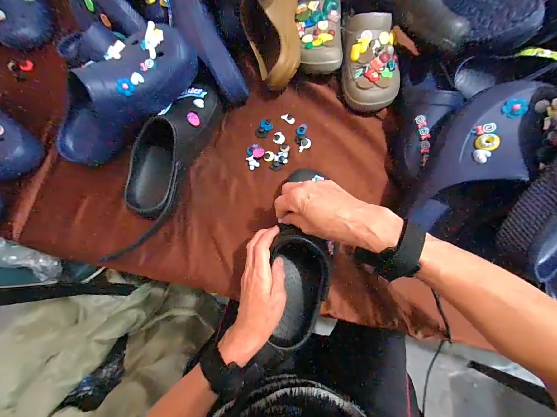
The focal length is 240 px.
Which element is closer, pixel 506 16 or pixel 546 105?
pixel 546 105

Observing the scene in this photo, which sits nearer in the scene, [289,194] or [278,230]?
[289,194]

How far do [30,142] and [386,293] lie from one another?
2.361ft

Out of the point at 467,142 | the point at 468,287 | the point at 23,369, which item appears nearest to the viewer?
the point at 468,287

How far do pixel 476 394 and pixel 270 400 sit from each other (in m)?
0.872

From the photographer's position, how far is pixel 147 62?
0.385m

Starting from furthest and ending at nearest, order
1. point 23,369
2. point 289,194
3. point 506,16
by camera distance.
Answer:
1. point 23,369
2. point 506,16
3. point 289,194

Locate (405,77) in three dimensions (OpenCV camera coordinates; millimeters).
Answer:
(286, -297, 540)

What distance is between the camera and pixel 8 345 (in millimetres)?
730

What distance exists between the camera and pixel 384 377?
47.7 cm

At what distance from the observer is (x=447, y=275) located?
0.225 meters

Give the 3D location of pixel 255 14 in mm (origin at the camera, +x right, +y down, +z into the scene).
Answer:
(-45, -388, 479)

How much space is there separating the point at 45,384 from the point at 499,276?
3.568ft

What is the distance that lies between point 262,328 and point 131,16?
2.177 feet

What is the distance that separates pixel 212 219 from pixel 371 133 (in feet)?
1.171

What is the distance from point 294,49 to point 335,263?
0.402 meters

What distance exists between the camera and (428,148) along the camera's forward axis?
1.279 feet

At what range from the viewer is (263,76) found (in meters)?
0.510

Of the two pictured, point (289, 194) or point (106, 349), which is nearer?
point (289, 194)

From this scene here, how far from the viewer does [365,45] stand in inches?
17.95

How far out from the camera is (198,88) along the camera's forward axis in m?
0.456

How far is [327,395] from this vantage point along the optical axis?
36.2 cm

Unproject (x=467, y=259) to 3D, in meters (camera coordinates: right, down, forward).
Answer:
(0.186, 0.050, 0.235)
